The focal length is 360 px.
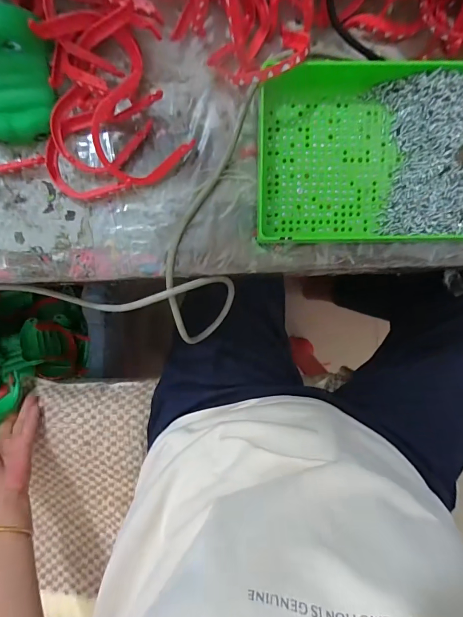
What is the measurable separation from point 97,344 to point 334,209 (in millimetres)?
445

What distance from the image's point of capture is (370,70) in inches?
13.37

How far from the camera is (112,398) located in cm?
51.2

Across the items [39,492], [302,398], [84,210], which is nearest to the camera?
[84,210]

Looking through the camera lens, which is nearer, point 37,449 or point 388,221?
point 388,221

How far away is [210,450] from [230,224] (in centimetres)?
22.8

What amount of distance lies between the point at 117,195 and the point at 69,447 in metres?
0.359

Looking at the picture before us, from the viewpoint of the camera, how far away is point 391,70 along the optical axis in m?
0.336

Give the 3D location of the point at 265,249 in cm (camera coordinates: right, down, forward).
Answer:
(3.3, -5.7, 35.5)

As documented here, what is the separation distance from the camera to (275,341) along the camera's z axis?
1.648 feet

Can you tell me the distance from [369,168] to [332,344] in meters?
0.778

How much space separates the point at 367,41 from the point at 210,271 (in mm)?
259

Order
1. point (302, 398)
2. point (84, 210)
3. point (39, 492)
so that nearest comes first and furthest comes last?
point (84, 210) → point (302, 398) → point (39, 492)

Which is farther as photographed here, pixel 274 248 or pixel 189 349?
pixel 189 349

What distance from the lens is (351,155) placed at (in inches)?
13.57

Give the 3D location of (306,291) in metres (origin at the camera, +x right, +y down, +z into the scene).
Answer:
(0.198, -0.043, 0.967)

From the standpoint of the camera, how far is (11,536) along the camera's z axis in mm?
358

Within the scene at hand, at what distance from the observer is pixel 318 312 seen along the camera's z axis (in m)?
1.079

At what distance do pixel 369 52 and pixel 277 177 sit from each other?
14.6 cm

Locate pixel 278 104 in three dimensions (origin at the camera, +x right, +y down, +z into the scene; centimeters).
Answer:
(4.2, -18.6, 34.1)

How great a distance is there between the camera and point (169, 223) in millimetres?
343

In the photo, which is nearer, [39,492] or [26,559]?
[26,559]

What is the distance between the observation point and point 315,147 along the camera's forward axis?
343mm
